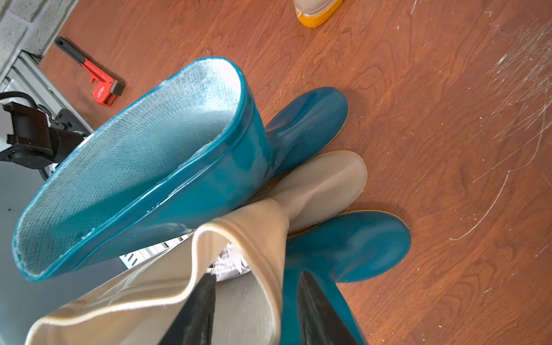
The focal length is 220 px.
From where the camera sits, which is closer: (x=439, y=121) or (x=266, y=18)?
(x=439, y=121)

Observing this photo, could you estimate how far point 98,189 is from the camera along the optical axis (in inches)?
6.23

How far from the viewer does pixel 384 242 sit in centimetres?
30.1

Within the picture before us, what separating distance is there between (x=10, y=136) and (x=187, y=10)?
0.339 m

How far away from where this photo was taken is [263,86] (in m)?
0.370

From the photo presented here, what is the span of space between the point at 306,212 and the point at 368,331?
204mm

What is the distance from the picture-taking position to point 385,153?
1.129 feet

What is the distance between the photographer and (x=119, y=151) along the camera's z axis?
15.5 cm

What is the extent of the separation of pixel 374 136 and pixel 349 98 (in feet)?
0.222

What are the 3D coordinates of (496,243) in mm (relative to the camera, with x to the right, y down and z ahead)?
(295, 88, 327)

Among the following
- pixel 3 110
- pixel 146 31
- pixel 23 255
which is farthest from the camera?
pixel 146 31

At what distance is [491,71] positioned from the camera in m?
0.327

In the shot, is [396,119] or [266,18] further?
[266,18]

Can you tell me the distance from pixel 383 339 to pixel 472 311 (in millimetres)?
122

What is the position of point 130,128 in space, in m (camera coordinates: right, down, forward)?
(-0.108, -0.030, 0.150)

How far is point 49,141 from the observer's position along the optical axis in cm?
32.2

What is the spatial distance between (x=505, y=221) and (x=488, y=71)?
7.66 inches

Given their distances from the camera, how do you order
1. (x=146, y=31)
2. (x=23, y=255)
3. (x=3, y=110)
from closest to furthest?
(x=23, y=255) < (x=3, y=110) < (x=146, y=31)

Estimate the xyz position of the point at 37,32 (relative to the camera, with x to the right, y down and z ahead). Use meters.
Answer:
(-0.559, -0.306, 0.449)

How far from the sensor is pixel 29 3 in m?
0.449

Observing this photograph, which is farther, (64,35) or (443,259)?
(64,35)

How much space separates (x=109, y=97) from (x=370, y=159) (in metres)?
0.495

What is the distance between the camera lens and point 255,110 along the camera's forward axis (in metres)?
0.140
